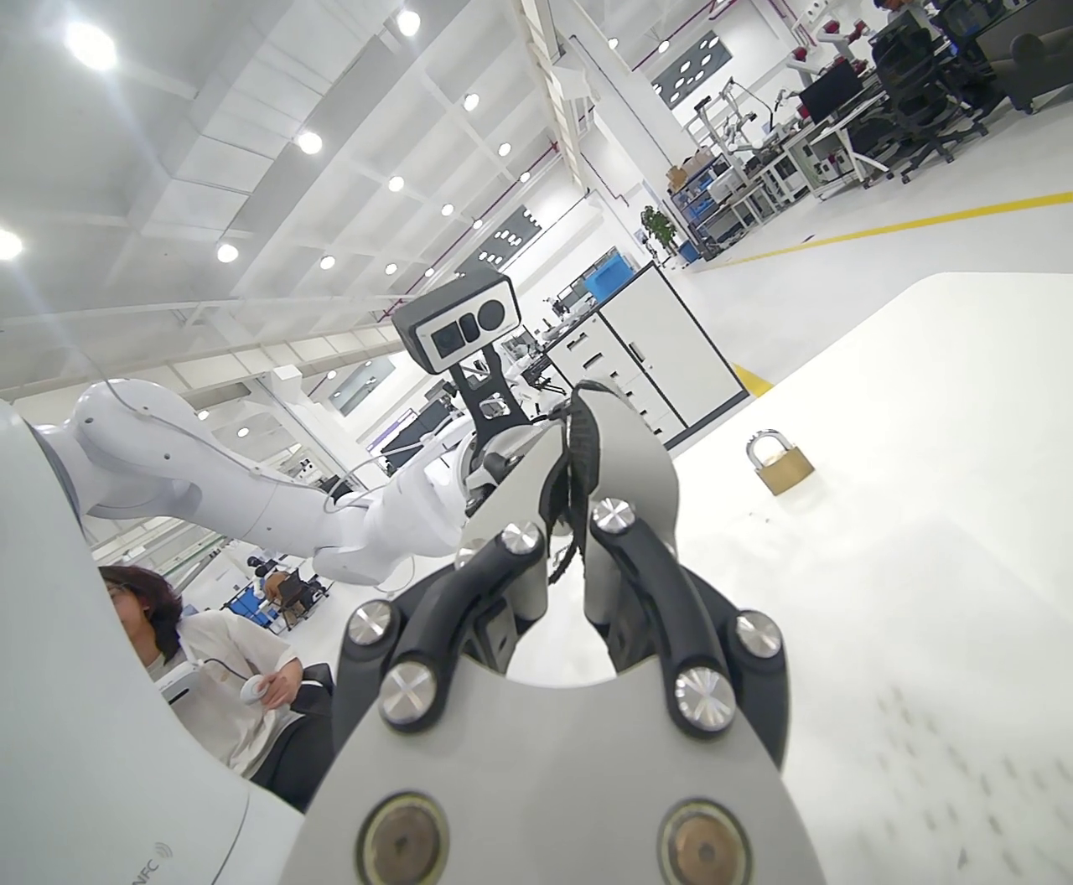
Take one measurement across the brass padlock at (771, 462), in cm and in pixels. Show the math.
Actual size ~ 4.1 cm
Opposite edges: (758, 474), (792, 446)
Size in the image = sqrt((792 - 758)**2 + (474 - 446)**2) = 44 px
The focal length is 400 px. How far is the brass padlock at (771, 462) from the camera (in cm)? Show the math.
Distance from the camera = focal length * actual size / size in the image = 400 * 4.1 / 44 = 37.3 cm
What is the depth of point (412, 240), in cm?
620.3
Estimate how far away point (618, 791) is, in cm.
4.8
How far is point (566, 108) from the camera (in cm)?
542.3
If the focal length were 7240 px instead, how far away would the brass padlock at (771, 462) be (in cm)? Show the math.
Distance from the camera = focal length * actual size / size in the image = 7240 * 4.1 / 44 = 674.6 cm
